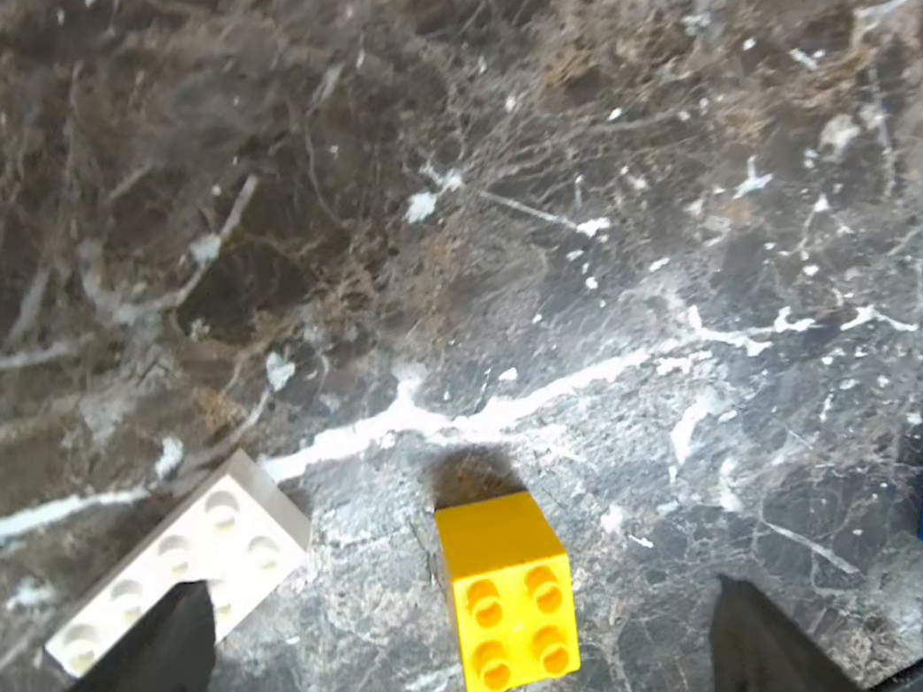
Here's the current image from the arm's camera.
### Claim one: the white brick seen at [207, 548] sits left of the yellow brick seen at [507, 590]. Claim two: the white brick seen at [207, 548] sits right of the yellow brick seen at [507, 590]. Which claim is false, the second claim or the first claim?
the second claim

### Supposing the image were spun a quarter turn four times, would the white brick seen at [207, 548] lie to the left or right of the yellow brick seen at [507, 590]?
left

